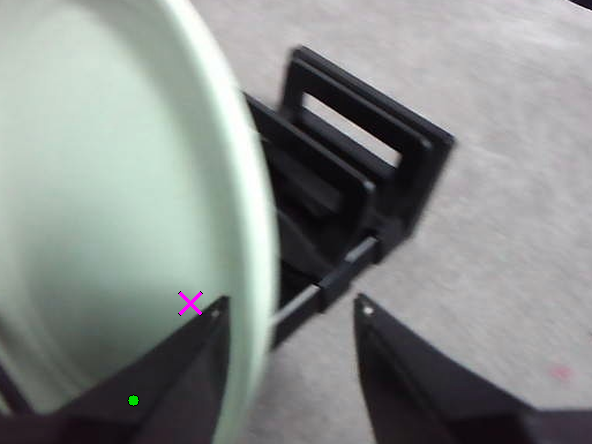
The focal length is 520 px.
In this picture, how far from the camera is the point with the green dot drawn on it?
8.3 cm.
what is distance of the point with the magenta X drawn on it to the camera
16.4 cm.
